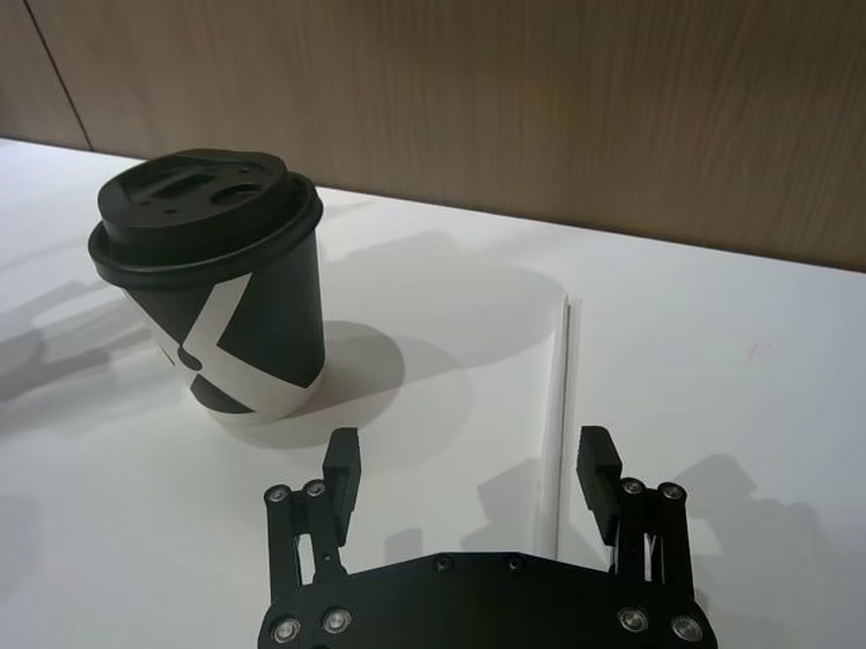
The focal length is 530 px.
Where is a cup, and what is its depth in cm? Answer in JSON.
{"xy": [206, 233], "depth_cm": 18.4}
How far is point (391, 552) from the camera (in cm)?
19.8
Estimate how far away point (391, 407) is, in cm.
25.6
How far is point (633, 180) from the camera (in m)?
0.351
